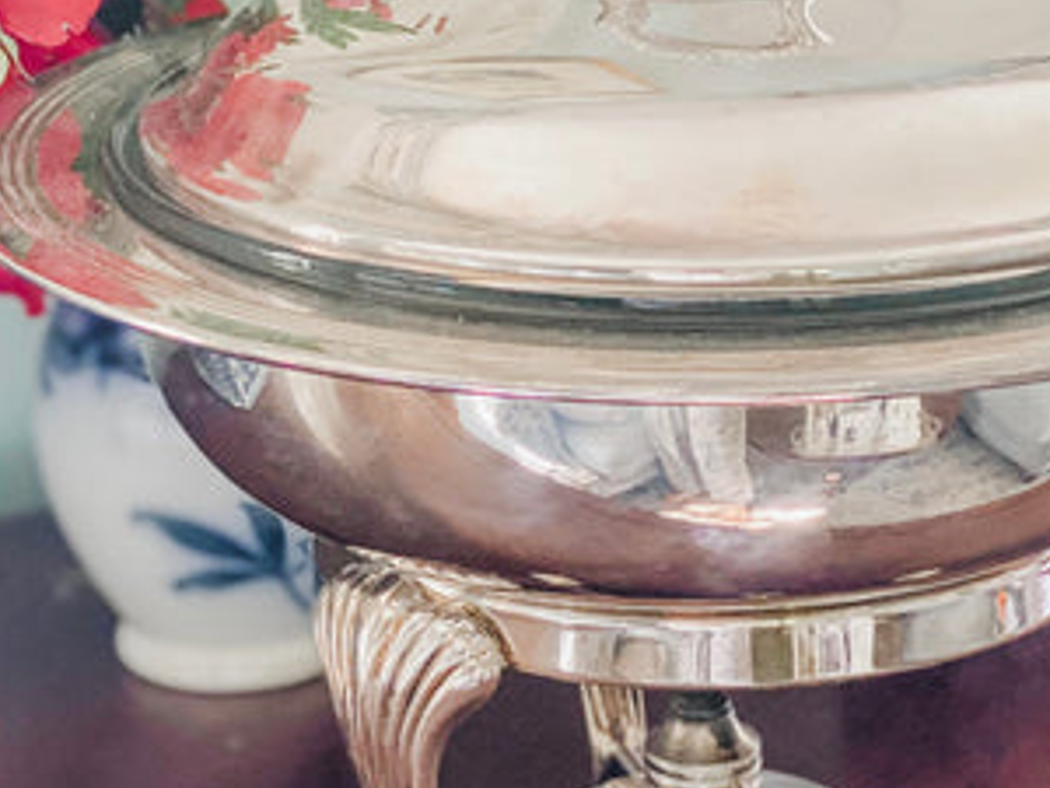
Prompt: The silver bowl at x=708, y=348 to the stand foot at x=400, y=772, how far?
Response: 0.151 meters

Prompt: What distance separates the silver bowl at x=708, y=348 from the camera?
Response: 0.770 meters

